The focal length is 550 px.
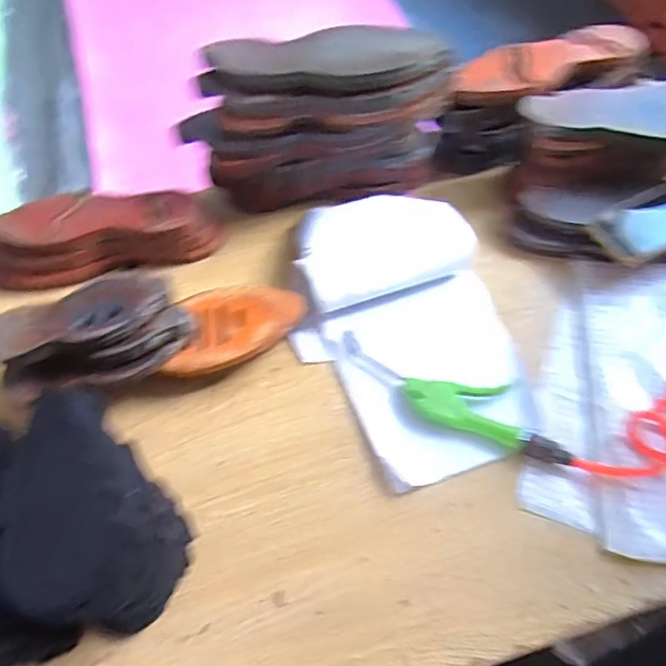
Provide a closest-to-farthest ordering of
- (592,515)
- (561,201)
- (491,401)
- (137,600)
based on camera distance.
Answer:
(137,600)
(592,515)
(491,401)
(561,201)

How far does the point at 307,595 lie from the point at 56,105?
2.544m

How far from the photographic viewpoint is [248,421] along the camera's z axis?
0.601 metres

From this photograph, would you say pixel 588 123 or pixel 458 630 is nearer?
pixel 458 630

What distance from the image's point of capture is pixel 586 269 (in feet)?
2.218

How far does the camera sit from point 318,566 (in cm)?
51.4

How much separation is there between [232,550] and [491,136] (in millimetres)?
622

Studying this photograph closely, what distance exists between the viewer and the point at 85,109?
6.834 feet

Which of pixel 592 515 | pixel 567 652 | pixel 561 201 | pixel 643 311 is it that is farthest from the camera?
pixel 567 652

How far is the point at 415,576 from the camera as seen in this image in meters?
0.501

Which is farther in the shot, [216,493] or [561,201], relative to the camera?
[561,201]

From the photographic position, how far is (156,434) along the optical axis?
0.586 meters

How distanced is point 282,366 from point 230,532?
0.194 meters

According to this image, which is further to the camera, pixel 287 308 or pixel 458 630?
pixel 287 308

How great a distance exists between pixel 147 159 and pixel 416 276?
1.606 meters

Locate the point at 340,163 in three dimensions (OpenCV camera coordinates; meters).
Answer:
(0.010, -0.224, 0.721)

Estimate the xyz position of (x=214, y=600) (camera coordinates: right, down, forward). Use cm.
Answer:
(-10.9, 24.6, 50.2)

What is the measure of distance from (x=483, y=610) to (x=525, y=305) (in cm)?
34.3

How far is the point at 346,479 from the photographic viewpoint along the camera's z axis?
0.555 m

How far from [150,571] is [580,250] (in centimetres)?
59.3

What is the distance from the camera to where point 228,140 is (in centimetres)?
69.0

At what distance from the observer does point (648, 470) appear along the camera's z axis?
522 millimetres

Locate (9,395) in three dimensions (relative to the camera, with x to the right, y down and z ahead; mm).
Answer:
(-344, 67, 581)
